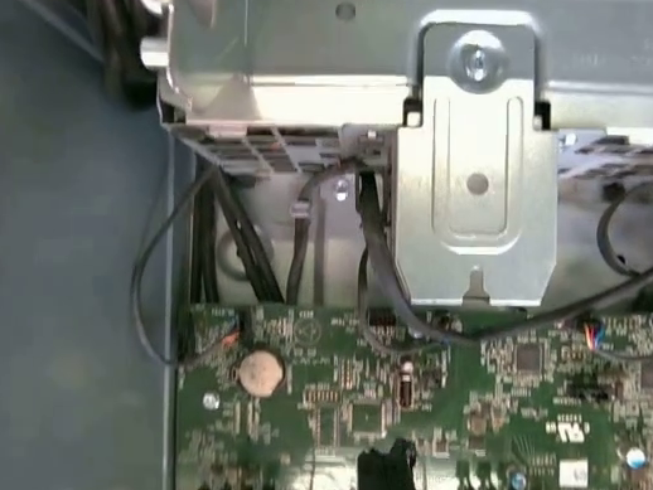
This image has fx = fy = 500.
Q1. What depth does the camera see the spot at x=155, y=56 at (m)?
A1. The camera is 0.152 m from the spot at x=155, y=56.

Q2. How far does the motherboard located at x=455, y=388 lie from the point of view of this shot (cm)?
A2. I'd say 22.5 cm.

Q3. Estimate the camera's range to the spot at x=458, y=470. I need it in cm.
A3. I'd say 22.3 cm.

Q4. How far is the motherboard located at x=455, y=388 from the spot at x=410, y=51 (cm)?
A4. Best guess: 14.9 cm.

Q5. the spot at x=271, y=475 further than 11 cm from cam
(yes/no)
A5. Yes.

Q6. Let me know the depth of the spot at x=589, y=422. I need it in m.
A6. Roughly 0.220 m from the viewpoint.

